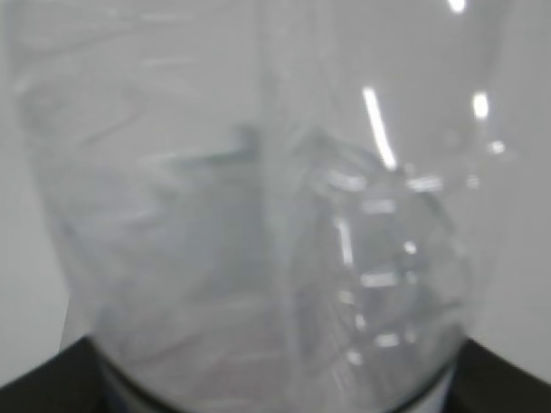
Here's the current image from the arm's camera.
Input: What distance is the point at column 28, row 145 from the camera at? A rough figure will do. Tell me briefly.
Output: Estimated at 377 millimeters.
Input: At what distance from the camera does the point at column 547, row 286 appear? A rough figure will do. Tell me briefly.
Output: The depth is 340 millimeters.
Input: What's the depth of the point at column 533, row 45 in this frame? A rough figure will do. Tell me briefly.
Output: It's 378 millimeters away.
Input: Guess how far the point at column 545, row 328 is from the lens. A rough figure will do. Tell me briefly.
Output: The point at column 545, row 328 sits about 341 millimeters away.
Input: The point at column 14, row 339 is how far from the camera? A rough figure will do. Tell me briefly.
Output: Around 369 millimeters.
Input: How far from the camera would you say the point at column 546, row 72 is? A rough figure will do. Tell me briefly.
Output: The point at column 546, row 72 sits about 367 millimeters away.
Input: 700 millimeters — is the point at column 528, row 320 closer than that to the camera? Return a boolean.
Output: true
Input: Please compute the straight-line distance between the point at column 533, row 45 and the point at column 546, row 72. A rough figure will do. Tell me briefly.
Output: About 29 millimeters, straight-line.
